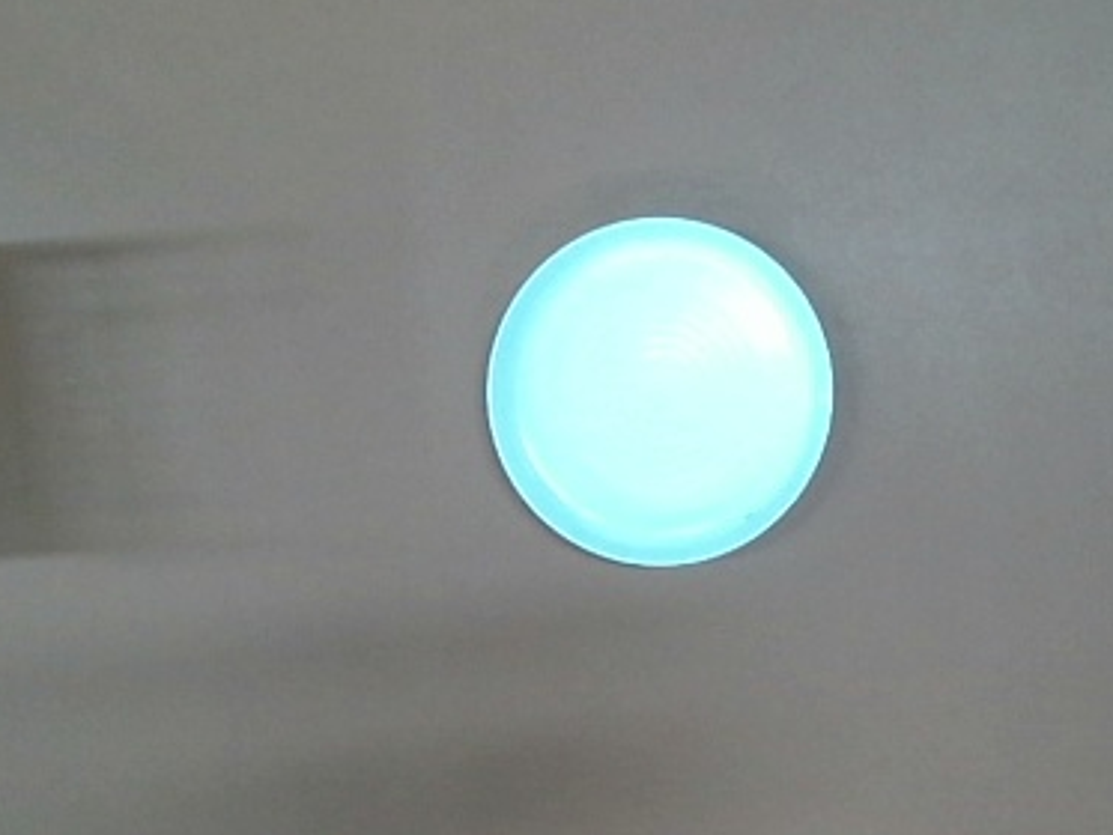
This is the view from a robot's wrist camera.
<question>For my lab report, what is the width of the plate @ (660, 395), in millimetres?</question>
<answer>185 mm</answer>
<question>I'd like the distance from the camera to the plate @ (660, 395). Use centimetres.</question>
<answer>62.6 cm</answer>
